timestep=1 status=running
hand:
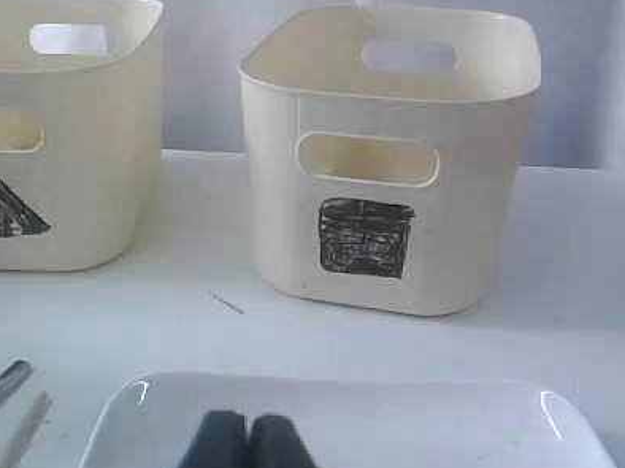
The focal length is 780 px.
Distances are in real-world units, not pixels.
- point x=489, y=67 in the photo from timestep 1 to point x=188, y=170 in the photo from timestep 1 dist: 11 inches
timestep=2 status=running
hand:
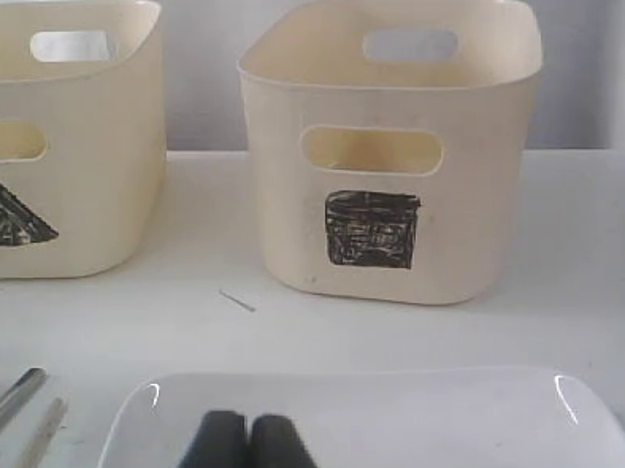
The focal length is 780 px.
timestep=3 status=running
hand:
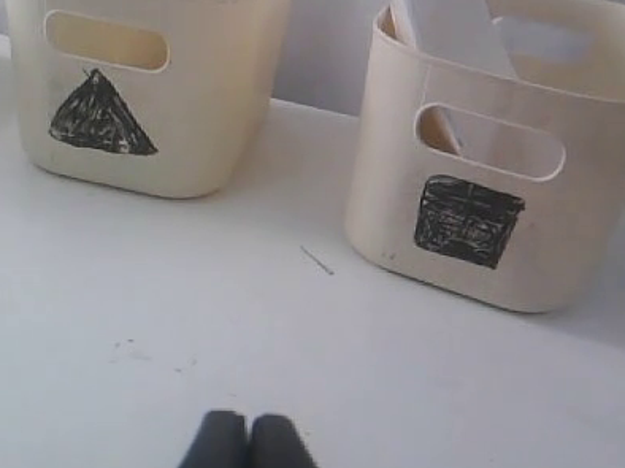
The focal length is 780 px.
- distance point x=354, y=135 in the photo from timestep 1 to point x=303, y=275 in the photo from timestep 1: 4 inches
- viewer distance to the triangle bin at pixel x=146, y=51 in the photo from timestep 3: 21 inches
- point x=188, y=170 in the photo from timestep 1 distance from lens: 29 inches
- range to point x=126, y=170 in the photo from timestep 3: 21 inches
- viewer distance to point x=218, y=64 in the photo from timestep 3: 20 inches
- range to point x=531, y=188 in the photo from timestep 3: 18 inches
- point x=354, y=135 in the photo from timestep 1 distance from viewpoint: 18 inches
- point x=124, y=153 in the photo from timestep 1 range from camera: 21 inches
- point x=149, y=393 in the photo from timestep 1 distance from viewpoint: 16 inches
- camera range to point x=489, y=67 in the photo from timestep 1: 25 inches
